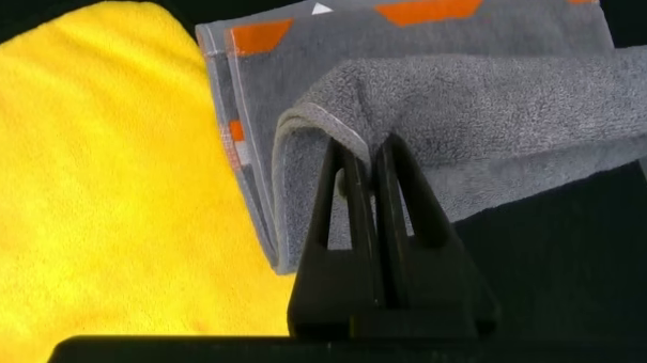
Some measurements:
Depth comparison of the spot at <393, 27> and the spot at <64, 34>: the farther is the spot at <393, 27>.
The z-distance from the camera to the spot at <349, 143> is 0.110 meters.
Along the camera's viewing axis, the spot at <154, 330> is 0.202 meters out.
The range offset of the spot at <287, 57> beyond the spot at <448, 79> is 0.069 meters.
